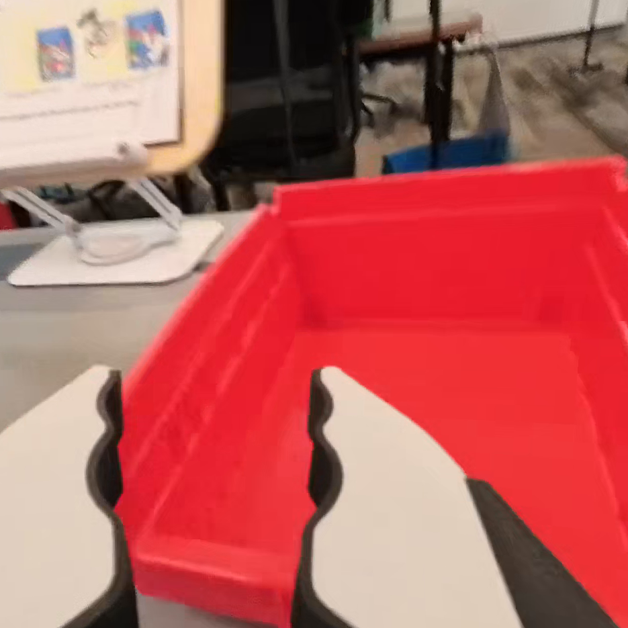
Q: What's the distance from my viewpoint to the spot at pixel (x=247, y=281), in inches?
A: Roughly 13.2 in.
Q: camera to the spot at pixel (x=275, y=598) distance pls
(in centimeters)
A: Roughly 17.9 cm.
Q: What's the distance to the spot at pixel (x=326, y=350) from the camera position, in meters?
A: Roughly 0.409 m.
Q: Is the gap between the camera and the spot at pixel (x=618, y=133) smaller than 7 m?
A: Yes.
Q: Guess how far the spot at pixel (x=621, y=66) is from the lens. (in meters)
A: Roughly 4.882 m.
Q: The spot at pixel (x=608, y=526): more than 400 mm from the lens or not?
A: No.
